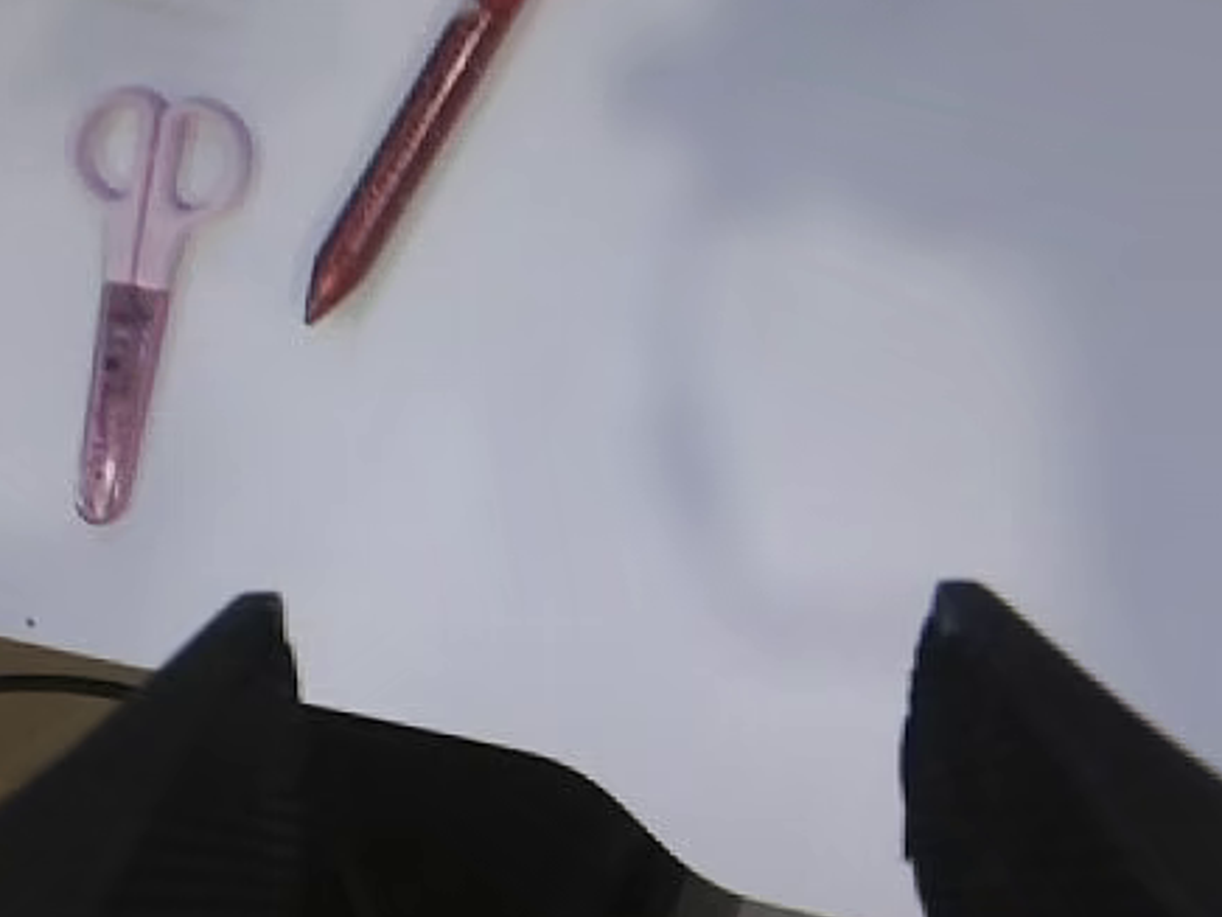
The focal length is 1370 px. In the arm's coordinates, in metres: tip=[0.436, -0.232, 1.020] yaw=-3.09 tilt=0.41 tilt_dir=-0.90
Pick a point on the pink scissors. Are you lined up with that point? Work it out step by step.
Pink scissors: at (138, 136)
Spot straight below the gripper: (803, 352)
Gap right in the image ≈ -0.186 m
Gap up in the image ≈ 0.057 m
Image right, in the arm's axes = (cos(yaw), sin(yaw)) = (cos(-3.09), sin(-3.09)) = (-0.999, -0.052)
Image up, in the arm's axes = (-sin(yaw), cos(yaw)) = (0.052, -0.999)
Move = gap right × image right + gap up × image up = -0.186 × (-0.999, -0.052) + 0.057 × (0.052, -0.999) = (0.189, -0.047) m
New position = tip + move = (0.436, -0.232) + (0.189, -0.047) = (0.625, -0.279) m
Length of the move = √(0.189² + (-0.047)²) = 0.195 m
Lined up (within 0.02 m)? 0.195 ≥ 0.02, so no
